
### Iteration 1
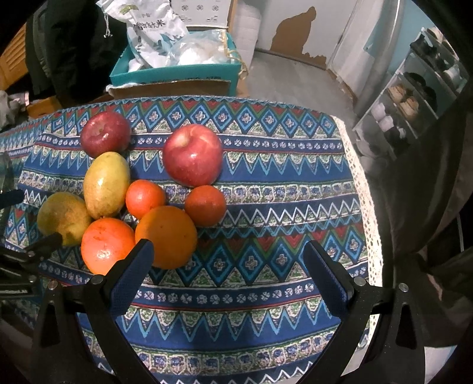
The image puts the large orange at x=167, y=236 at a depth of 0.150 meters.

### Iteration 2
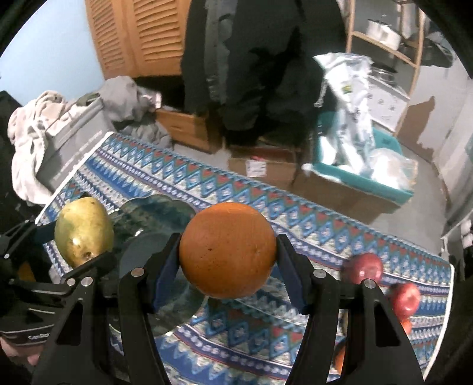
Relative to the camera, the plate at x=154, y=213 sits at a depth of 0.333 meters.

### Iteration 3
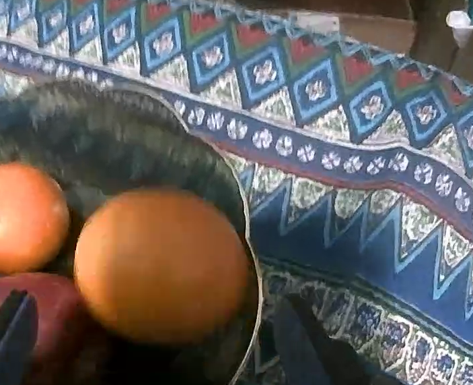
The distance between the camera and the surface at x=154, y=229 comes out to 0.146 meters.
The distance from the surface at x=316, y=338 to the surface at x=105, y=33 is 0.265 meters.
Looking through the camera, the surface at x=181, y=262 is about 0.146 meters away.
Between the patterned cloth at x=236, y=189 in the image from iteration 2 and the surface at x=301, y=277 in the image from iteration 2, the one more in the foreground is the surface at x=301, y=277 in the image from iteration 2.
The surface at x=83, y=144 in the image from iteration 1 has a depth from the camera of 0.175 meters.

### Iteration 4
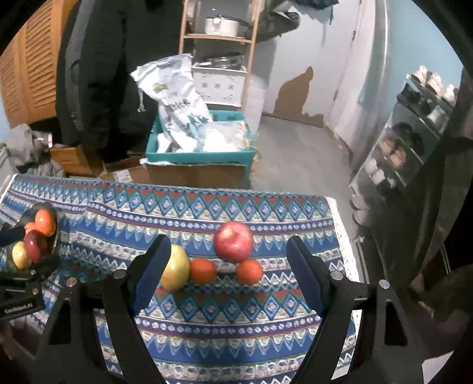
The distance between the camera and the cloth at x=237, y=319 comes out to 0.254 meters.
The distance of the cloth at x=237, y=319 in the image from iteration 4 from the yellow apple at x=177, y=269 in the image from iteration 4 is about 0.134 meters.
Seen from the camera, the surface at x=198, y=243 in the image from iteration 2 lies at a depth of 0.095 meters.
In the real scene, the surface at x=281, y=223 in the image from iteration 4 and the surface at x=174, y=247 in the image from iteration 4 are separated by 0.231 meters, point to point.
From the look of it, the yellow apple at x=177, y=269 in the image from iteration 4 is 0.257 meters from the camera.
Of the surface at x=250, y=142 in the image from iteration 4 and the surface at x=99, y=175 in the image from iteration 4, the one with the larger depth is the surface at x=99, y=175 in the image from iteration 4.
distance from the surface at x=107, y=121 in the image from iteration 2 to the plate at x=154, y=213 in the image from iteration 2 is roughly 0.423 meters
